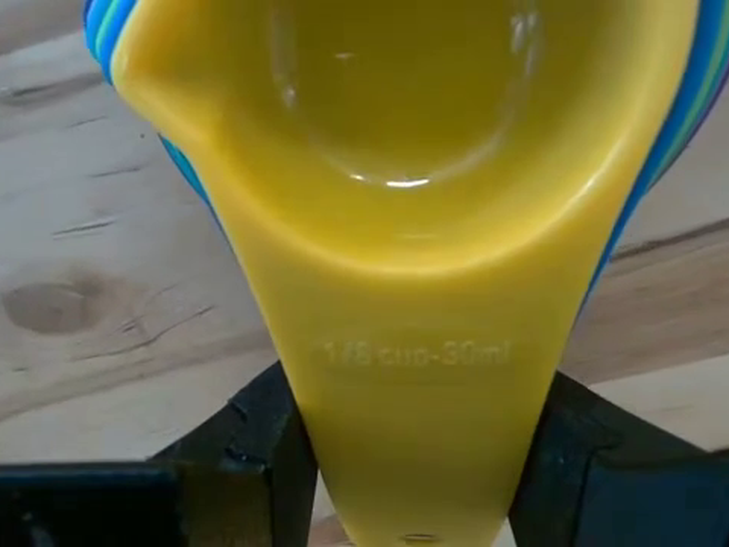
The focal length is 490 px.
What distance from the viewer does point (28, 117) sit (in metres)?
0.124

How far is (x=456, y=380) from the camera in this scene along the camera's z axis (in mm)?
68

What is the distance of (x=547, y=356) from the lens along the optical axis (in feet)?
0.217

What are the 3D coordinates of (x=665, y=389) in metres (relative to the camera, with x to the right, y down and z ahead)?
(0.096, 0.037, 0.158)

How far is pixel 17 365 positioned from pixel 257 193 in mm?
138

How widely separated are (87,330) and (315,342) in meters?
0.112

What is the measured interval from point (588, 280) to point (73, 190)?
13.0 centimetres

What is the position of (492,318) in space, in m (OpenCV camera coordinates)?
(0.016, 0.006, 0.063)

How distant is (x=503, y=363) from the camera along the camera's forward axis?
6.6 cm

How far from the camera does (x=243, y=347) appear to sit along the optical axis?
0.490 feet

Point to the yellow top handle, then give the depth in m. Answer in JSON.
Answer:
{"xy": [421, 411], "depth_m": 0.072}

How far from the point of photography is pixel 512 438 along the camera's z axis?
0.246 ft

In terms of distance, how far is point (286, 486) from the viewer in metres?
0.065

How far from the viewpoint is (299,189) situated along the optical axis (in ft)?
0.207

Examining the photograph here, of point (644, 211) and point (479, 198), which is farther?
point (644, 211)

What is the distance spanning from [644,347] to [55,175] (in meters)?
0.178

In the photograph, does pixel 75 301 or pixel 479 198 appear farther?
pixel 75 301

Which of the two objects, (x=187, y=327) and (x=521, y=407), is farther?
(x=187, y=327)
